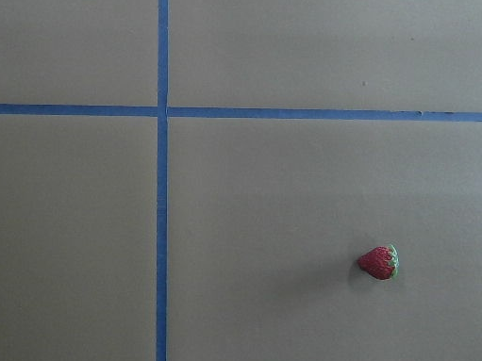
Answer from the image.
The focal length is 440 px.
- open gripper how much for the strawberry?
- 3.9 centimeters.
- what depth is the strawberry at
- 41.5 centimeters.
